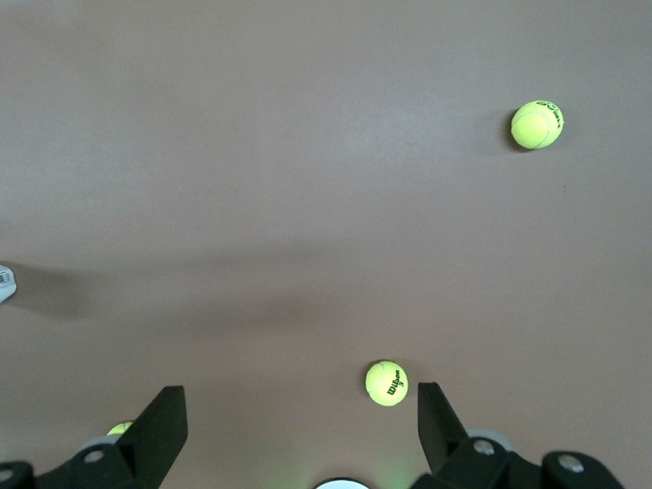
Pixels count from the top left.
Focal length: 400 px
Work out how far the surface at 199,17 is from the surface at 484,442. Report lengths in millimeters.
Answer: Best guess: 667mm.
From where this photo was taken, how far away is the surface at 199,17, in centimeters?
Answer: It's 58.6cm away.
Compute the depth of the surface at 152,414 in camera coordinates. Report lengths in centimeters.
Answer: Depth: 12.5cm.
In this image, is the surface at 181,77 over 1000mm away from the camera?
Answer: No.
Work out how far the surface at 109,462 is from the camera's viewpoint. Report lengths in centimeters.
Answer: About 10.3cm.
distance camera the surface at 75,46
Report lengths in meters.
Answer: 0.599m, roughly.
